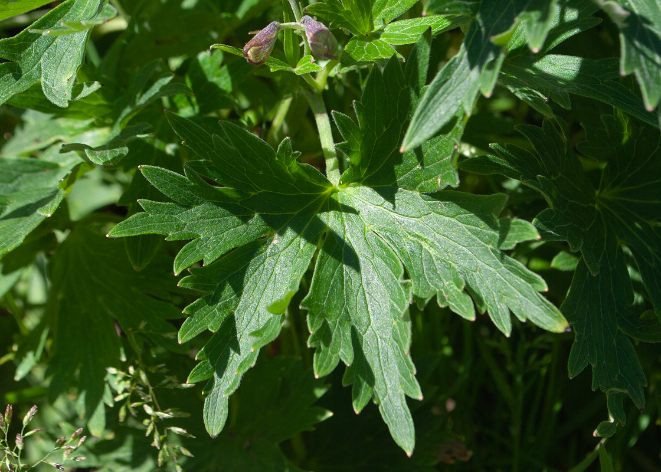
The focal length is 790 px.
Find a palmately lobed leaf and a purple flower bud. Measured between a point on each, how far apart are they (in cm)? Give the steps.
Palmately lobed leaf: at (347, 245), depth ≈ 24.4 cm
Purple flower bud: at (262, 44), depth ≈ 23.1 cm
Difference across the image ≈ 6.4 cm
Depth difference = 24.4 − 23.1 = 1.3 cm
Total distance = √(difference across the image² + depth difference²) = √(6.4² + 1.3²) = 6.5 cm
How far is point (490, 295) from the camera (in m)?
0.226
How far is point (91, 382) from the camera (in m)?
0.288
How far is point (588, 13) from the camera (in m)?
0.242
